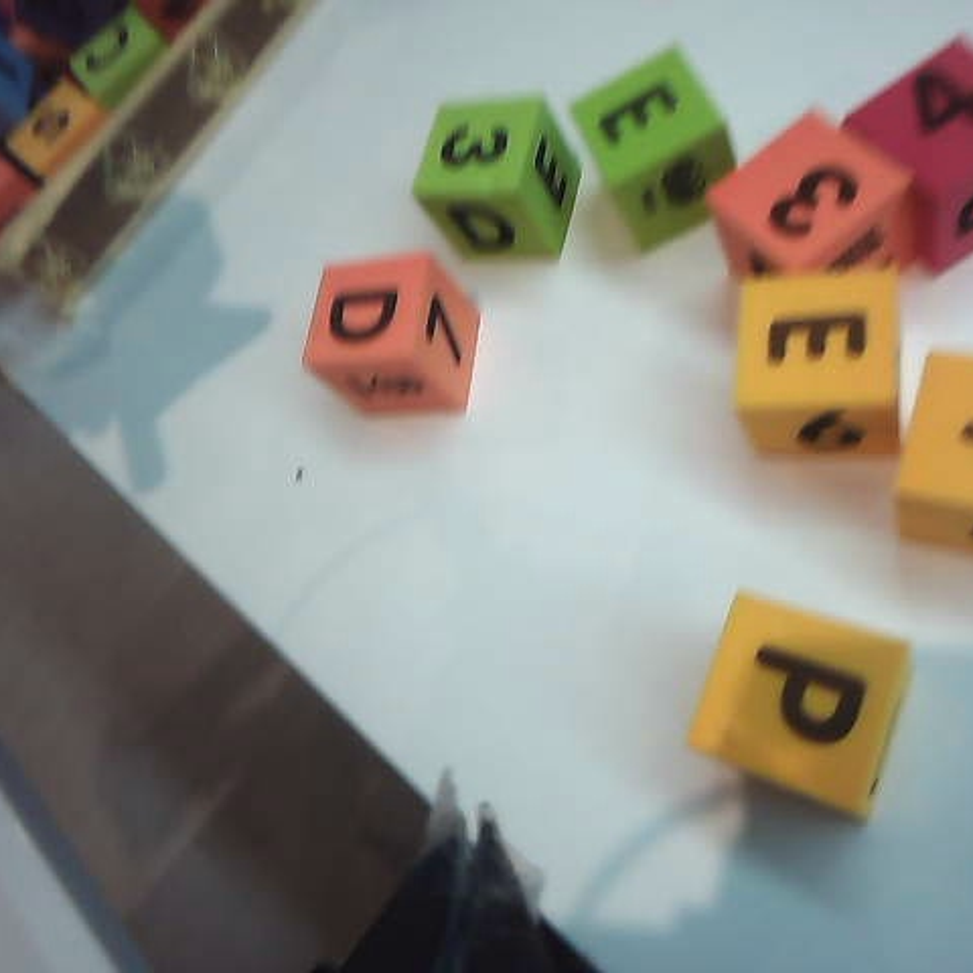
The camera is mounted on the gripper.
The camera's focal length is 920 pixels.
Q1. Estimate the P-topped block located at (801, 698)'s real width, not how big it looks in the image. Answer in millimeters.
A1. 51 mm

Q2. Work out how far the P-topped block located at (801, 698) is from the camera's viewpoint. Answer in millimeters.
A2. 263 mm

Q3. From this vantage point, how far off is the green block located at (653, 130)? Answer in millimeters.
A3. 363 mm

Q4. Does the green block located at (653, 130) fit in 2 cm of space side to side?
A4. no

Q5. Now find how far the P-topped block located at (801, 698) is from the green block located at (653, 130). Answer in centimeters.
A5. 22.6 cm

